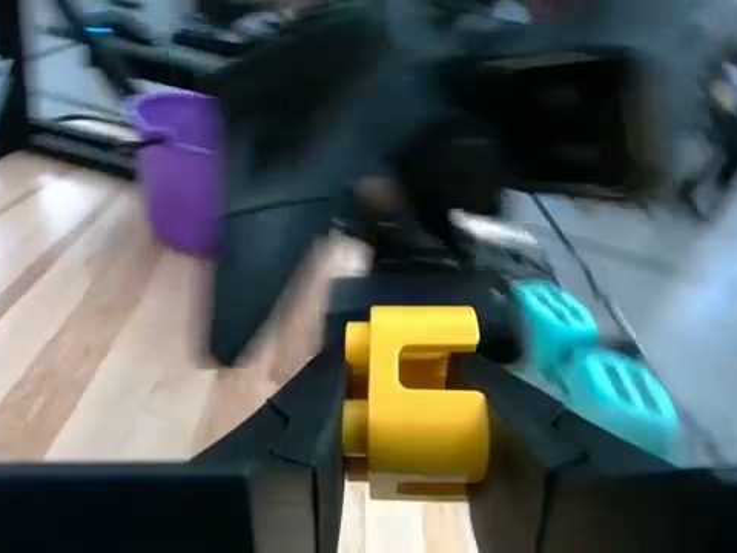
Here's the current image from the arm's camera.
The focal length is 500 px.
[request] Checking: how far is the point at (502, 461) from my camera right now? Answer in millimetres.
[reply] About 75 mm from the camera.
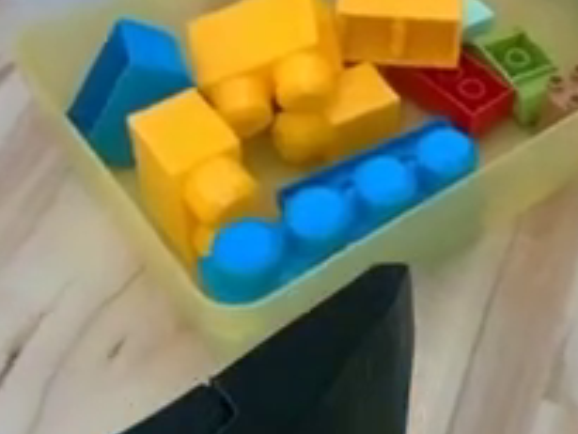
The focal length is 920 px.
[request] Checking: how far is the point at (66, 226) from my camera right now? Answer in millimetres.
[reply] About 458 mm from the camera.
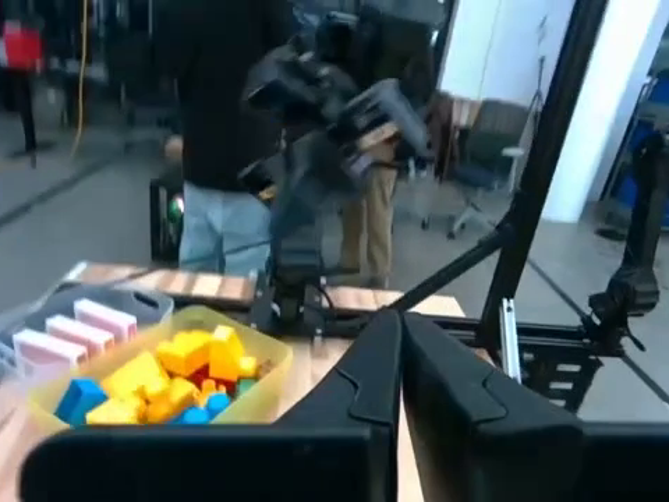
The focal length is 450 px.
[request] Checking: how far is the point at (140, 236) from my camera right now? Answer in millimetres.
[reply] About 2995 mm from the camera.
